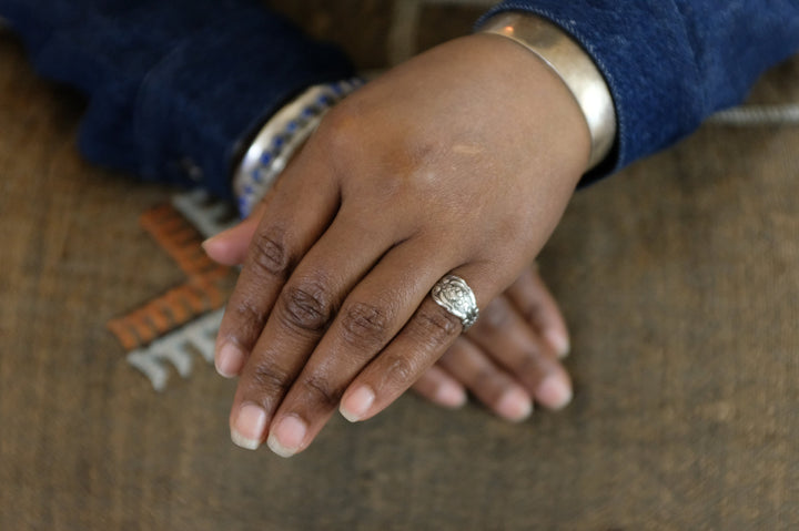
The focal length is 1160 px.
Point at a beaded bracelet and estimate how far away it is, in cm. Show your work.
Position in the image: (284, 140)
Endpoints: (236, 196), (354, 78)
Apparent size = sqrt((354 - 236)^2 + (196 - 78)^2) = 167 px
Actual size ≈ 6.5 cm
Depth = focal length * actual size / apparent size = 1160 * 6.5 / 167 = 45.1 cm
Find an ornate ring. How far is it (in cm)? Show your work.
Position in the image: (456, 299)
Endpoints: (441, 279), (474, 323)
Apparent size = sqrt((474 - 441)^2 + (323 - 279)^2) = 55 px
Actual size ≈ 1.8 cm
Depth = focal length * actual size / apparent size = 1160 * 1.8 / 55 = 38.0 cm
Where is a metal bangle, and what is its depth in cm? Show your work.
Position in the image: (566, 71)
Endpoints: (516, 12), (615, 139)
Apparent size = sqrt((615 - 516)^2 + (139 - 12)^2) = 161 px
Actual size ≈ 5.5 cm
Depth = focal length * actual size / apparent size = 1160 * 5.5 / 161 = 39.6 cm
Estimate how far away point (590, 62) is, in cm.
39.9
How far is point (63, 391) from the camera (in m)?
0.430
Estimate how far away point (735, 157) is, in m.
0.480
